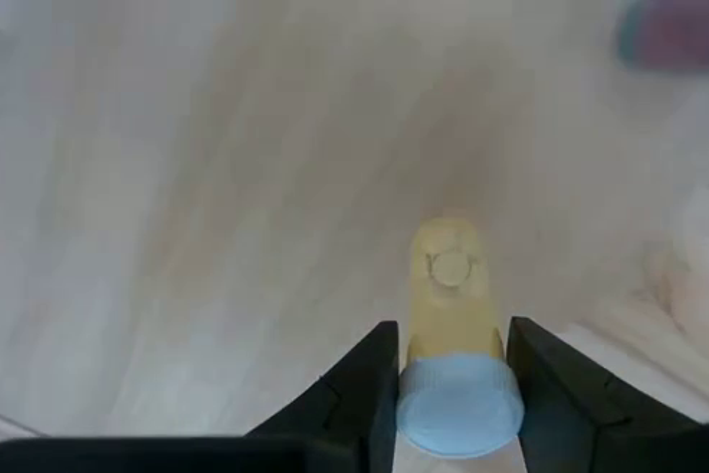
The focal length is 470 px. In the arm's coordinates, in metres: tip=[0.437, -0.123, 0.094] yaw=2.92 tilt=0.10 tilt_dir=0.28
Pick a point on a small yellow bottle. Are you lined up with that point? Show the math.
Small yellow bottle: pixel (459, 407)
Spot straight below the gripper: (449, 338)
Gap right in the image ≈ 0.001 m
Gap up in the image ≈ -0.001 m
Image right, in the arm's axes = (cos(yaw), sin(yaw)) = (cos(2.92), sin(2.92)) = (-0.976, 0.220)
Image up, in the arm's axes = (-sin(yaw), cos(yaw)) = (-0.220, -0.976)
Move = gap right * image right + gap up * image up = 0.001 * (-0.976, 0.220) + (-0.001) * (-0.220, -0.976) = (-0.001, 0.001) m
Goal = tip + move = (0.437, -0.123) + (-0.001, 0.001) = (0.436, -0.122) m
Length of the move = sqrt((-0.001)^2 + 0.001^2) = 0.001 m
Lined up (within 0.02 m)? 0.001 < 0.02, so yes
